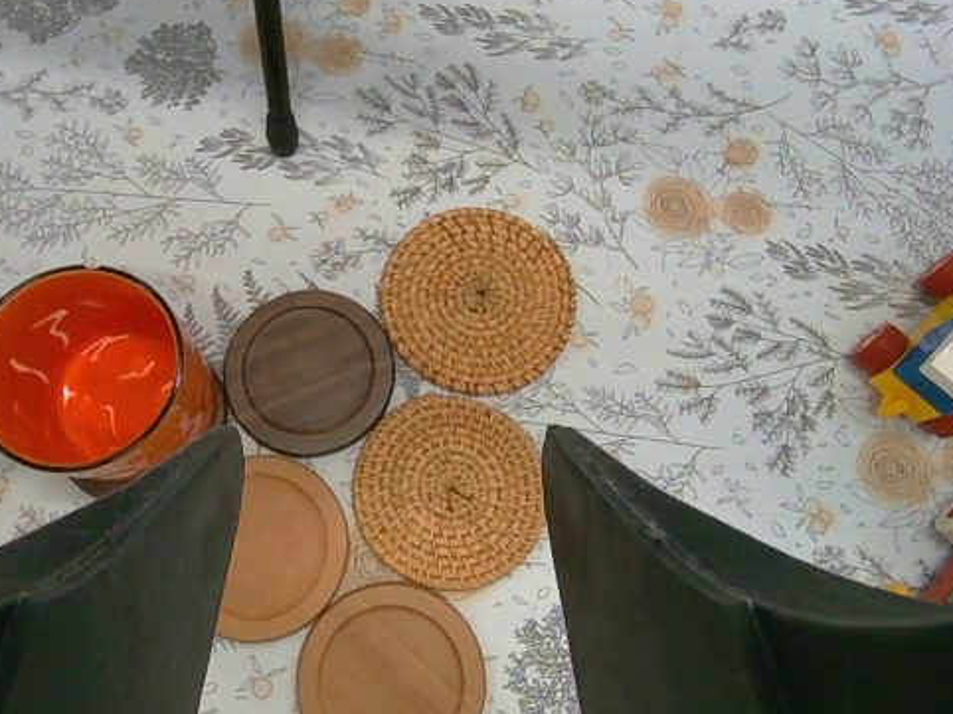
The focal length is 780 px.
Is the orange-brown wood coaster near (x=479, y=297) too wide to grasp if the fingers open to 4 cm?
yes

Is the dark brown coaster near (x=307, y=370) too wide for a parallel gripper with a 19 cm stroke?
no

Left or right: which way does the orange cup travel to reach the orange-brown wood coaster near (x=479, y=297) in this shot?
right

What should the robot do to move the orange-brown wood coaster near (x=479, y=297) to where the dark brown coaster near (x=307, y=370) is? Give the distances along the camera's left/right, up/down and forward/back.
9.2 cm to the left / 3.9 cm down / 1.4 cm back

